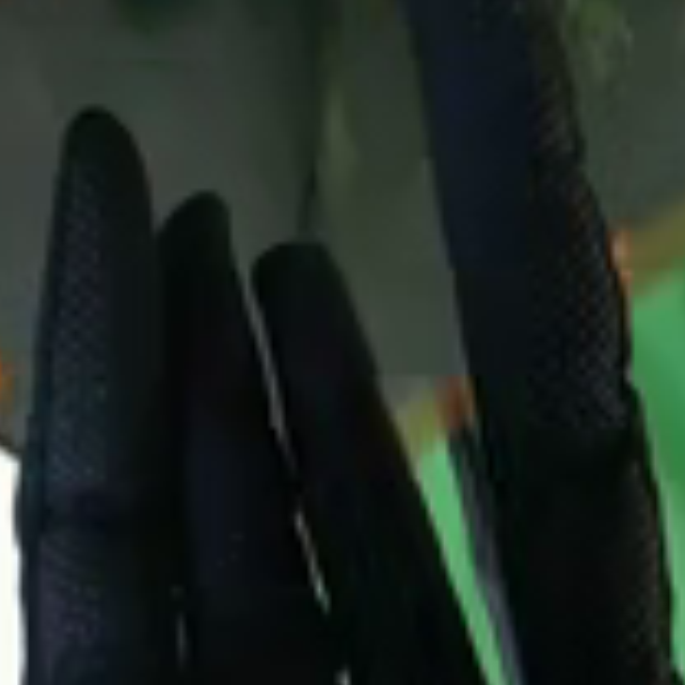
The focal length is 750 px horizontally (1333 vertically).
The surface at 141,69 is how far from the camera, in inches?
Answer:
around 6.6 inches
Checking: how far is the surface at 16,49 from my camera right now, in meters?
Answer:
around 0.152 meters
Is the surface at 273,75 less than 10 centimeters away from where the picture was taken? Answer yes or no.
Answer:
no
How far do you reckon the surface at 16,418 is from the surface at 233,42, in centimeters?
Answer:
around 11.7 centimeters
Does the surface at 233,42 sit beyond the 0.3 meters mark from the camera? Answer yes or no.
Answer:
no
